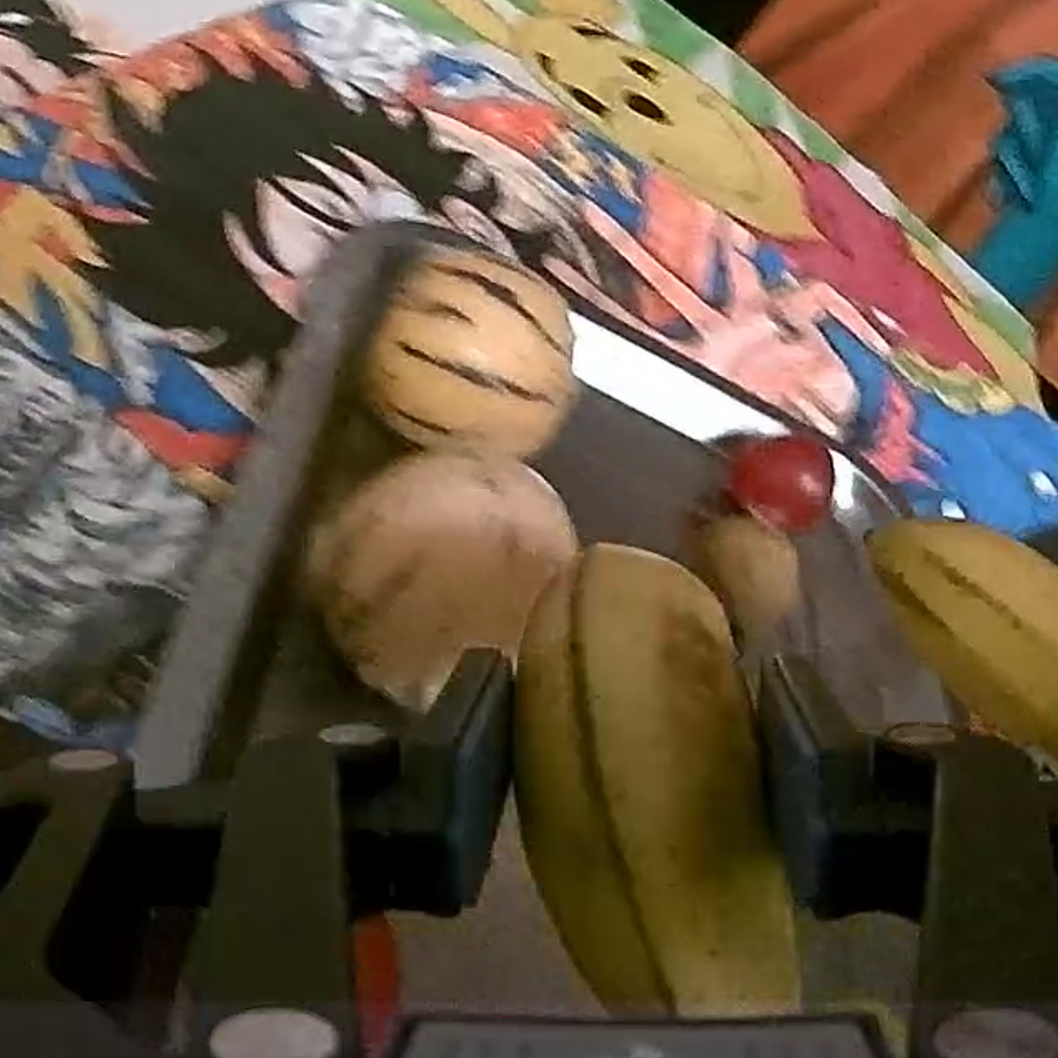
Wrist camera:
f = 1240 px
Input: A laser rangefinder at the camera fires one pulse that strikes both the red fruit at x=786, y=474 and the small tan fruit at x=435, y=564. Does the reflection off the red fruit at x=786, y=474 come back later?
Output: yes
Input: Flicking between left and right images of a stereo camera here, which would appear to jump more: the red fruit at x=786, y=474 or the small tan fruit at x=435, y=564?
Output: the small tan fruit
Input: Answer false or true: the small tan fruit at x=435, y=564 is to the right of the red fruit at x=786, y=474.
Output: false
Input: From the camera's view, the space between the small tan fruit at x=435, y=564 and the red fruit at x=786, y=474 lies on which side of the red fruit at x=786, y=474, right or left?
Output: left
